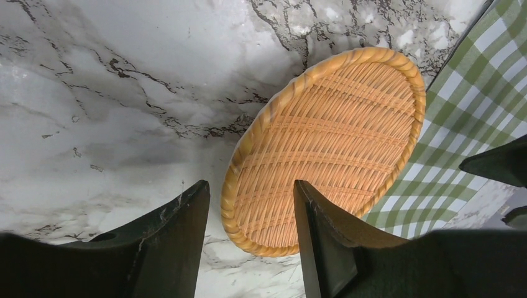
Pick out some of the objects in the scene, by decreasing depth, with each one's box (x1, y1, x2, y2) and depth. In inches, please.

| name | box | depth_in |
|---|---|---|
| green checkered cloth | [363, 0, 527, 238] | 11.7 |
| oval wicker basket | [221, 48, 425, 256] | 7.8 |

